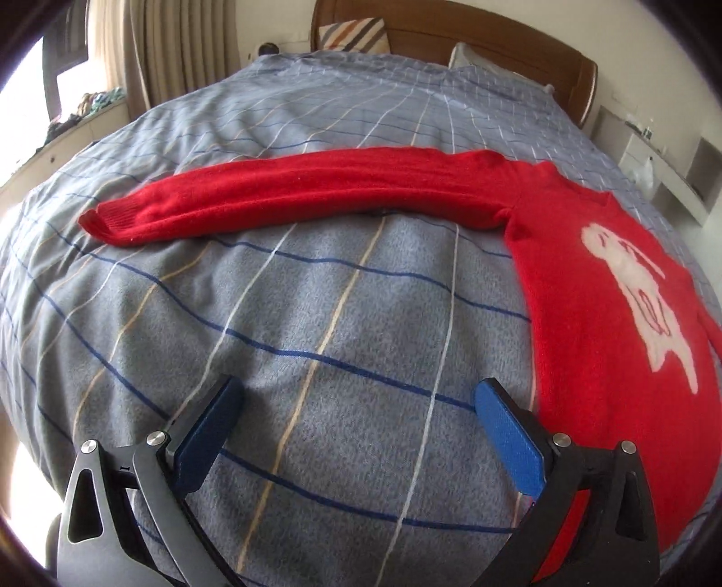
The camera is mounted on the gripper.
Estimate depth: the surface at (546, 399).

4in

How far is the surface at (229, 225) from me, looking through this camera?

6in

How far is the surface at (353, 420) to the surface at (489, 247)?

5in

